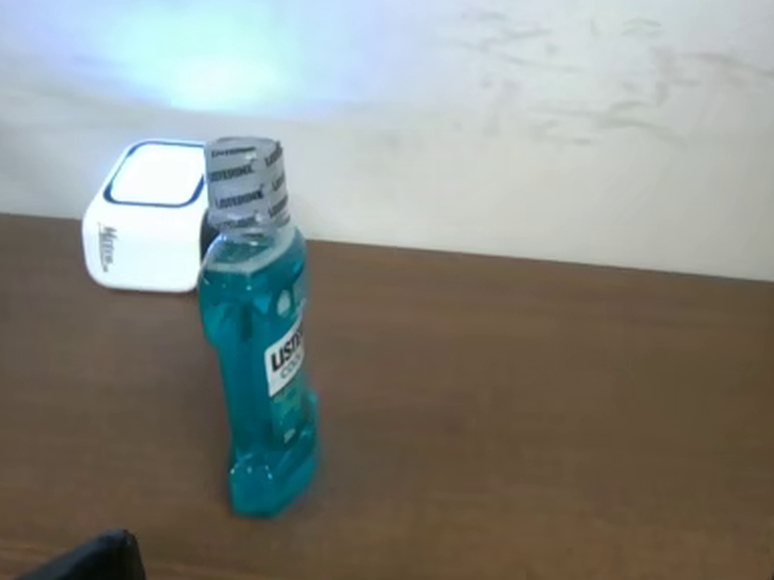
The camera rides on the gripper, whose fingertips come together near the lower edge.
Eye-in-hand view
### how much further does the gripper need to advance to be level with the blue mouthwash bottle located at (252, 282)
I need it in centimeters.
Looks like 18 centimeters.

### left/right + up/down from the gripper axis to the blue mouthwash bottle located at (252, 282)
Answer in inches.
Move the gripper 3 inches to the left and 1 inch down.

